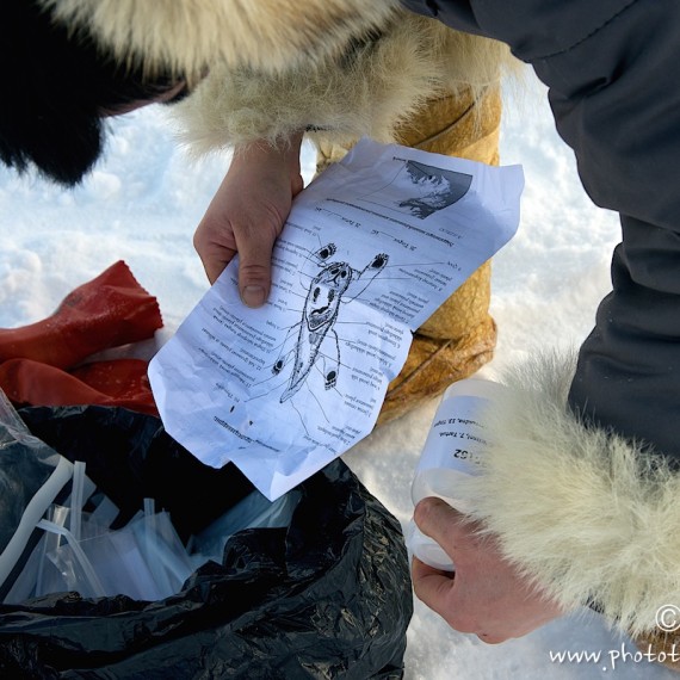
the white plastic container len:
14.0 centimetres
